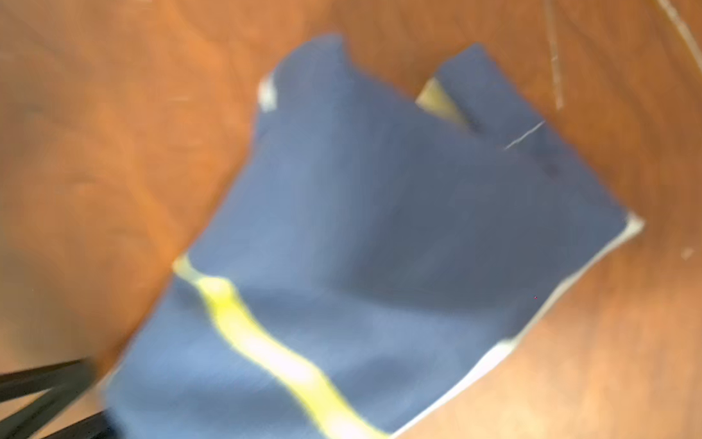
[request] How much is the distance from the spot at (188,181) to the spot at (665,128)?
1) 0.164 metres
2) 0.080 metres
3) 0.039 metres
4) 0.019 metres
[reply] 1
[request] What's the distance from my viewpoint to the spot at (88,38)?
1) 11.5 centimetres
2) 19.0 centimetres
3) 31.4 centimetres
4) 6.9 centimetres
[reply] 2
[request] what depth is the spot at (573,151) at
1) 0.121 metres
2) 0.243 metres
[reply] 1
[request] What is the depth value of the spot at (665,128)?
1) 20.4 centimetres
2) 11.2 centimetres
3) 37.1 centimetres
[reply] 2
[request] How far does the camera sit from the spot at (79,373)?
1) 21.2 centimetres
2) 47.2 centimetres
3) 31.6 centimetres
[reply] 1
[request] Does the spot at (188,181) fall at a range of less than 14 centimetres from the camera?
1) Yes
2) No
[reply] 2
